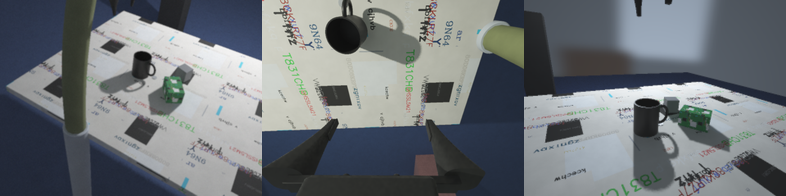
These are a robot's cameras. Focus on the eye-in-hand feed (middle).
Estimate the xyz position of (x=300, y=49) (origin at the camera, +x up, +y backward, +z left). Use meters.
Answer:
(0.151, -0.423, 0.286)

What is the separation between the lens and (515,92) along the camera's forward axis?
4.449 ft

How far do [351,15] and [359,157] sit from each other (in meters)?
1.96

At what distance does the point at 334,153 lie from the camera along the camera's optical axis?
1892 millimetres

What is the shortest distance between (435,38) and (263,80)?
23.39 inches

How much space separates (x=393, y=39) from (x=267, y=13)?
344mm

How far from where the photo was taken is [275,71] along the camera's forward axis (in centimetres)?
46.4

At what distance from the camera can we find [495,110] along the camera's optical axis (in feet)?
4.90

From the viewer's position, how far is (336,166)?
2075 millimetres

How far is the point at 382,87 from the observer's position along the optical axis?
0.50 meters

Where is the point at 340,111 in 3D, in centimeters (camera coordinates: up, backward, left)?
(-5.4, -56.4, 21.5)

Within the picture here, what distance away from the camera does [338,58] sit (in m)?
0.44

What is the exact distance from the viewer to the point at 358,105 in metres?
0.55

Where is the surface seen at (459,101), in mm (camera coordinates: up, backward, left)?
(-15, -541, -270)

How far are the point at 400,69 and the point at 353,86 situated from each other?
18.3cm

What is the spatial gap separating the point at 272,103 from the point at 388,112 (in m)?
0.45

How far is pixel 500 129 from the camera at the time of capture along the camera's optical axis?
166.1cm

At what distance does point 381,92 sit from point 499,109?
1.58m
